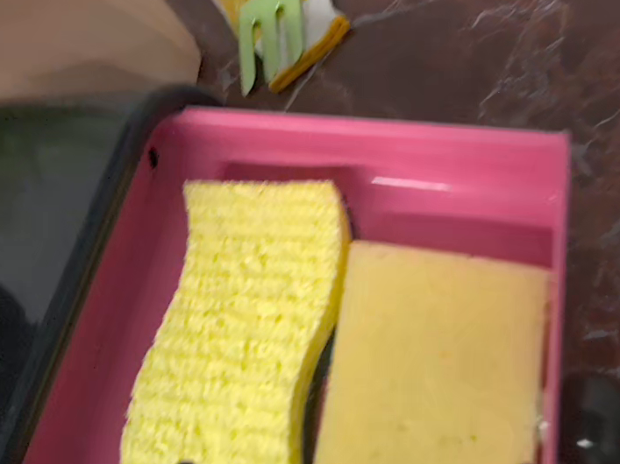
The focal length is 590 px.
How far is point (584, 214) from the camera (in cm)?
30.8
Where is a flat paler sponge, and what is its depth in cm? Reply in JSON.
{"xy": [427, 421], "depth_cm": 19.1}
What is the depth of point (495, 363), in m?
0.192
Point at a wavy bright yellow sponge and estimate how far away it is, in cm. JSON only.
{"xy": [247, 333], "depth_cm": 21.4}
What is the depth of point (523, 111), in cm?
35.2
